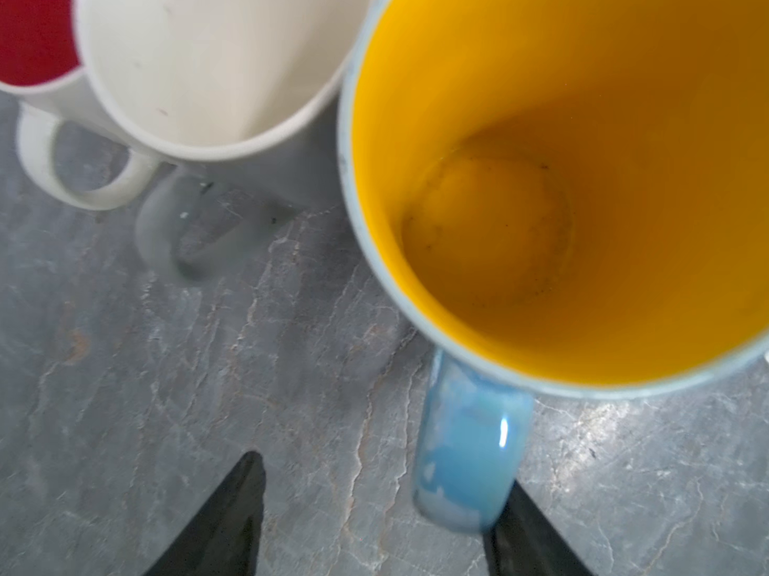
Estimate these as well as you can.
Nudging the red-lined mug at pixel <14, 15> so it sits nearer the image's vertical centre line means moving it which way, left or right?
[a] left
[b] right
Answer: b
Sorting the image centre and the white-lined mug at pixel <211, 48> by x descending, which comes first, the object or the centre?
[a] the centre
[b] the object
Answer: a
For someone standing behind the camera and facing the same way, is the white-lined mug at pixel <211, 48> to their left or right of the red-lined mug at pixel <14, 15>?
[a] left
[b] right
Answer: b
